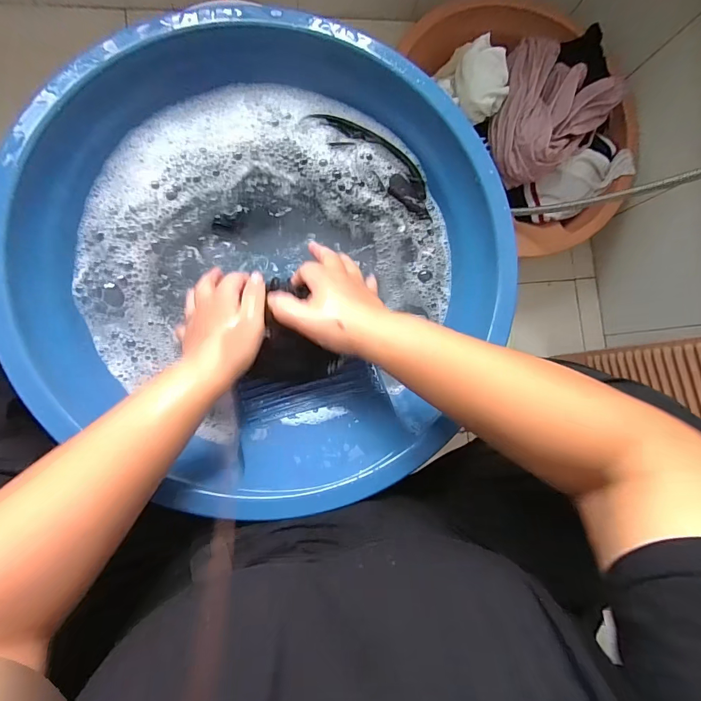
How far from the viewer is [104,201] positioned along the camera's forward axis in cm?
42.0

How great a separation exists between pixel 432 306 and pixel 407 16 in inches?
29.96

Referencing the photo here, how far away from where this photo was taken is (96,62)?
0.374 meters

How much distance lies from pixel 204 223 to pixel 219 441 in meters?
0.240

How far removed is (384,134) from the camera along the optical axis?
0.465 meters

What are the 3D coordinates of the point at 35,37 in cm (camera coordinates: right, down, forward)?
(-62.5, -62.1, 79.0)

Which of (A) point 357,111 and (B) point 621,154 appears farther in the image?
(B) point 621,154

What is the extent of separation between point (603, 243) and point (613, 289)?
0.102 meters

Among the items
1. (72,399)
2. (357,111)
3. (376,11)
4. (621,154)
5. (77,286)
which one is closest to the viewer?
(72,399)

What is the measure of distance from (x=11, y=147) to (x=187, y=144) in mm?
153

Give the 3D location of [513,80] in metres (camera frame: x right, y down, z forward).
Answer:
(0.284, -0.470, 0.694)

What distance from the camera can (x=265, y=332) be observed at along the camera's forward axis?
362mm

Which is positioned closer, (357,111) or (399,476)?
(399,476)

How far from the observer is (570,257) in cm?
89.8

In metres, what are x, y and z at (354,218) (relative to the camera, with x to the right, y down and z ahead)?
(0.005, -0.152, 0.460)

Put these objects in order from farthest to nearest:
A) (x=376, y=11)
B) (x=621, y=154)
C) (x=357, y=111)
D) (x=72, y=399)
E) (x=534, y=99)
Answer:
(x=376, y=11) > (x=621, y=154) > (x=534, y=99) > (x=357, y=111) > (x=72, y=399)

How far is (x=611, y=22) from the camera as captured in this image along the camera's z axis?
2.654 ft

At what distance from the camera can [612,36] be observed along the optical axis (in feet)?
2.679

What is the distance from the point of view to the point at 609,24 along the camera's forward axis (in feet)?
2.673

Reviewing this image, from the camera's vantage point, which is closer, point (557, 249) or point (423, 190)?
point (423, 190)

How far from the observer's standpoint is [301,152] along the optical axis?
45.3cm

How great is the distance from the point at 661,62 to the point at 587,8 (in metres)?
0.222

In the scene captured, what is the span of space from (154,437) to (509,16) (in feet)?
3.053
